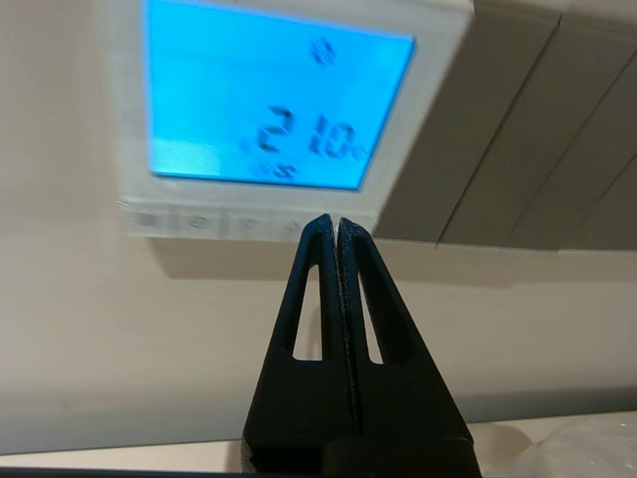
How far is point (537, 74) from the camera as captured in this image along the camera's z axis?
0.417 feet

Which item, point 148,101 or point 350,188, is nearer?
point 148,101

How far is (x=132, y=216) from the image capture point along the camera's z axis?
0.442ft

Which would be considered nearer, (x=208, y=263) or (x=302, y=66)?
(x=302, y=66)

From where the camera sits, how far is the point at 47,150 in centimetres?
13.2

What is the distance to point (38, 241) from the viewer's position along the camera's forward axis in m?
0.159

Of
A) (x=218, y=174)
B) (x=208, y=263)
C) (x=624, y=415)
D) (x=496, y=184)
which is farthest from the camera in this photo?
(x=624, y=415)

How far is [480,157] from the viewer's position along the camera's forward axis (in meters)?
0.145

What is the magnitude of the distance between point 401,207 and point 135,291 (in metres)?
0.121

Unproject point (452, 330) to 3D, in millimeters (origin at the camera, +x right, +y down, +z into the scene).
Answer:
(80, 55, 260)

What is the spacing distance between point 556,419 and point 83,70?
0.376m

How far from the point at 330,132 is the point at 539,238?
4.15 inches

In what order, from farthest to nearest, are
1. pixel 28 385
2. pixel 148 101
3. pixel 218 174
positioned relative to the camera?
pixel 28 385, pixel 218 174, pixel 148 101

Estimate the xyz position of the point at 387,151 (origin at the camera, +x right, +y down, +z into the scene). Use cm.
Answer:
(2.1, -2.7, 13.4)

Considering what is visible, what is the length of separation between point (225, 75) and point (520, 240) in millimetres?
133

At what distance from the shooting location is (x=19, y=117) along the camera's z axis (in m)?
0.123

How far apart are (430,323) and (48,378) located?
0.714ft

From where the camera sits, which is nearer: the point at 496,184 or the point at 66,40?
the point at 66,40

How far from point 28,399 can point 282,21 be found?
0.863 ft

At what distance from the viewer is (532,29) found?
117mm

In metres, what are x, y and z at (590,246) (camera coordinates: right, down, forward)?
(0.117, 0.003, 0.189)

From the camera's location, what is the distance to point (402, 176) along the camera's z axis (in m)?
0.146

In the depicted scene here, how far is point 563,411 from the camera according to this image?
15.80 inches
